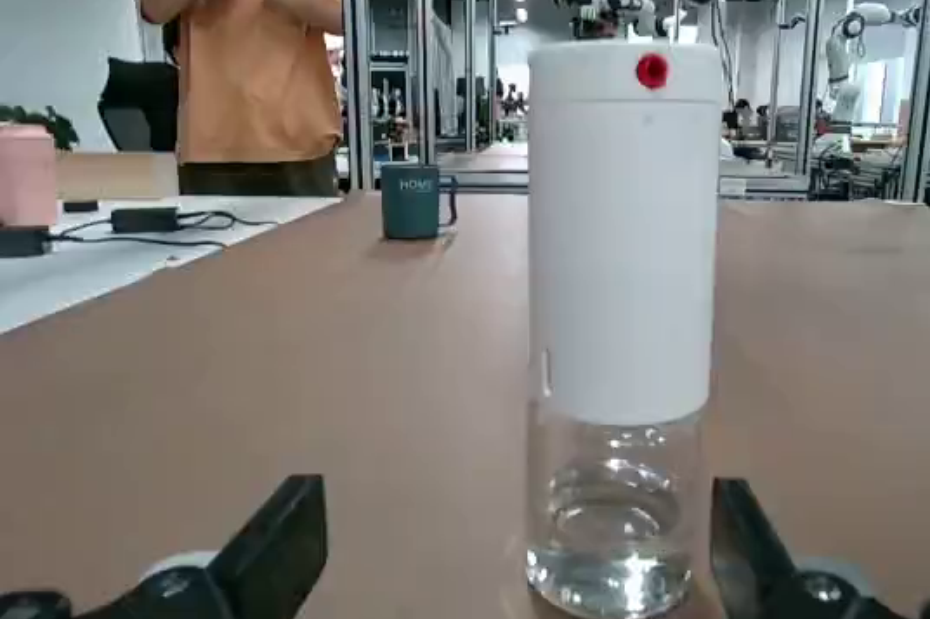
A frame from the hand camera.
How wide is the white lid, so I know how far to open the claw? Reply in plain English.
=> A grasp on the white lid requires a jaw opening of about 15 mm.
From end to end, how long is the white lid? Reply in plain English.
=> The object referred to as the white lid is roughly 55 mm long.
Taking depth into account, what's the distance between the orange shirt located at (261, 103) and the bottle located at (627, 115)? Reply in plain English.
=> From the orange shirt located at (261, 103) to the bottle located at (627, 115) it is 1602 mm.
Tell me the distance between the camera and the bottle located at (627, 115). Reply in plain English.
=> Looking through the camera, the bottle located at (627, 115) is about 184 mm away.
